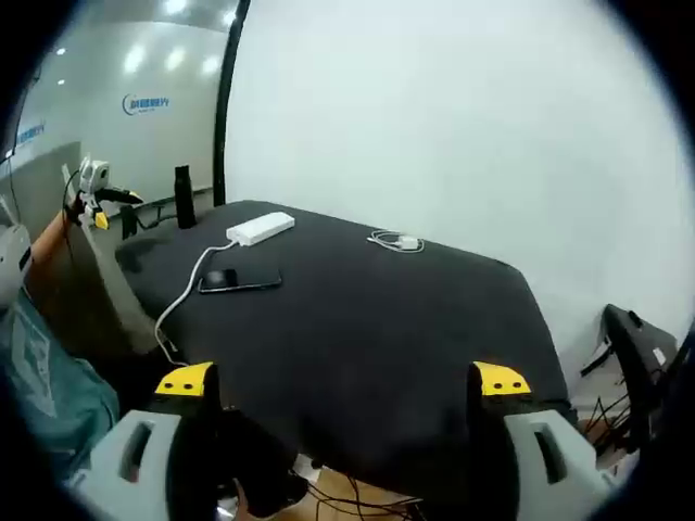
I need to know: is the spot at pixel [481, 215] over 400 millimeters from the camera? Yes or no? yes
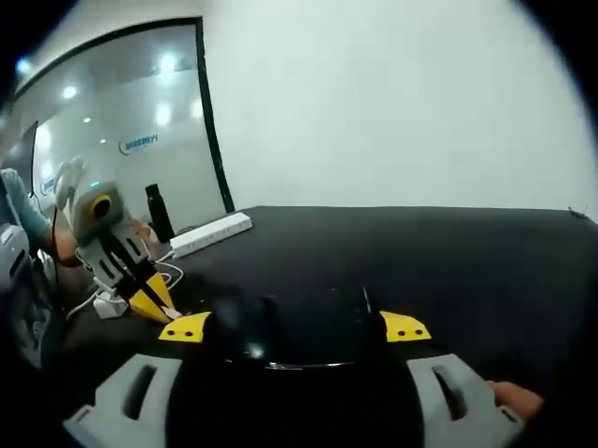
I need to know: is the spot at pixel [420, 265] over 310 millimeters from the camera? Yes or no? no
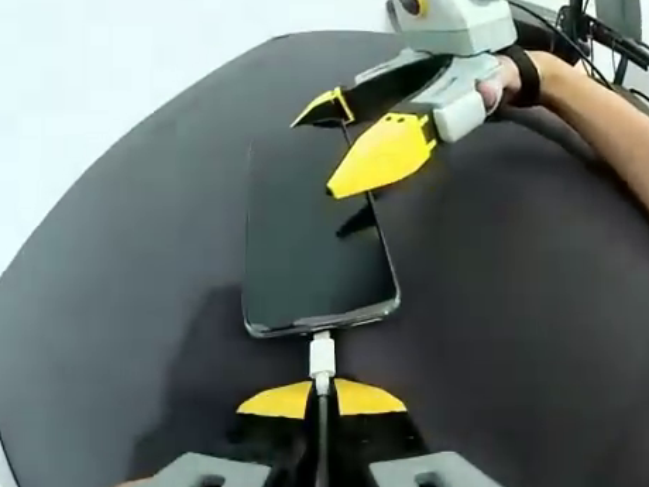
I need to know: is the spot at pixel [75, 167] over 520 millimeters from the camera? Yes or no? no
